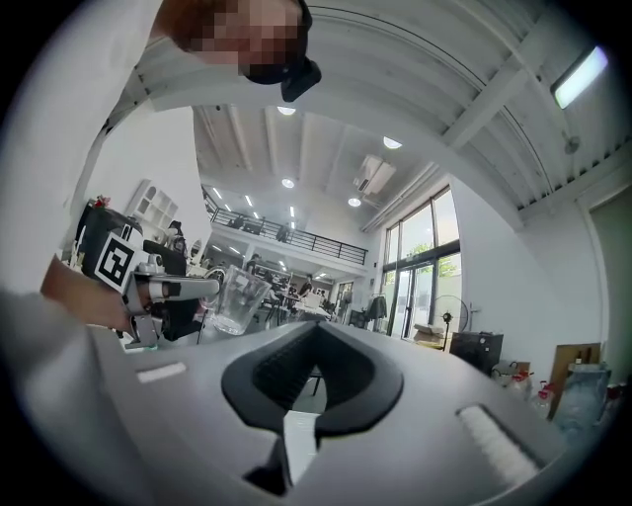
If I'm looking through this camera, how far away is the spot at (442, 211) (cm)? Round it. 334 cm
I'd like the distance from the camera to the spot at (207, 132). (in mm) 4572 mm
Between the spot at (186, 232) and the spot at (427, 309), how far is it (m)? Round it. 6.59 m
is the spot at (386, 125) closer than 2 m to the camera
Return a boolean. true
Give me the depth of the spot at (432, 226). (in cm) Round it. 370 cm
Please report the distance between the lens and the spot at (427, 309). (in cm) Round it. 314 cm
